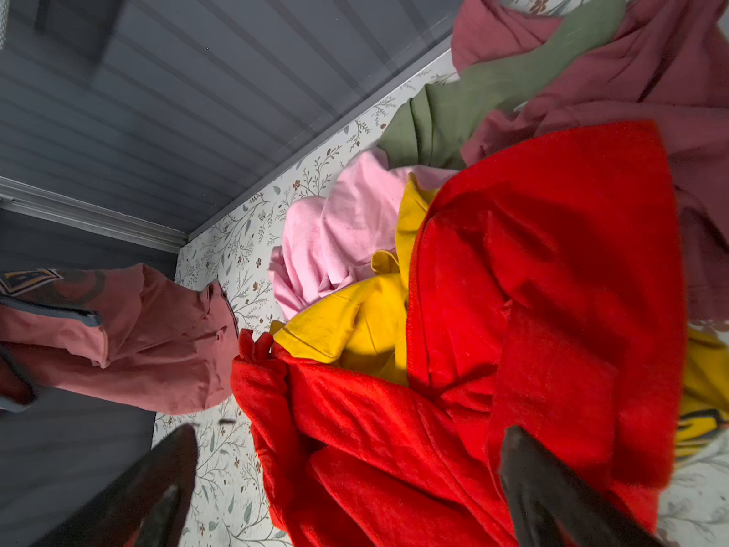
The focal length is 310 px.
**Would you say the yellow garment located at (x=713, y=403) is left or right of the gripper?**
Confirmed: right.

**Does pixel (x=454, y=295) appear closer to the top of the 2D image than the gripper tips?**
Yes.

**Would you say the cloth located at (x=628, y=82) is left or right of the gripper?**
Confirmed: right.

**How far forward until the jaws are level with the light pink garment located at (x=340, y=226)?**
The light pink garment located at (x=340, y=226) is 23.9 centimeters ahead.

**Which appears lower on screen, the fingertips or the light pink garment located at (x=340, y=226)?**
The fingertips are lower in the picture.

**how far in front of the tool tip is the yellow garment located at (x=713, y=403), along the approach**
I'd say 2.7 centimeters.

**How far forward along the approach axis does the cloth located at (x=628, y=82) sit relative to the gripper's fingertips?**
Approx. 16.1 centimeters.

